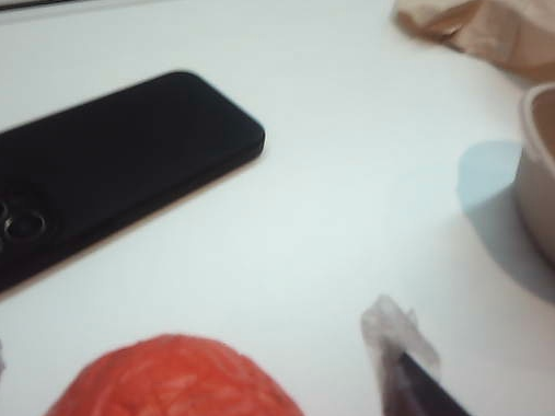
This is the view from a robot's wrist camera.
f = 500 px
Measured along the approach axis, the fingertips are short of the phone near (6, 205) by 0.110m.
In the pointing direction, the distance still to close between the jaws and the brown paper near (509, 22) is 0.304m.
Relative to the jaws, the side-to-side position of the phone is 0.088m left.
To line the gripper up with the brown paper, it needs to move 0.208m right.
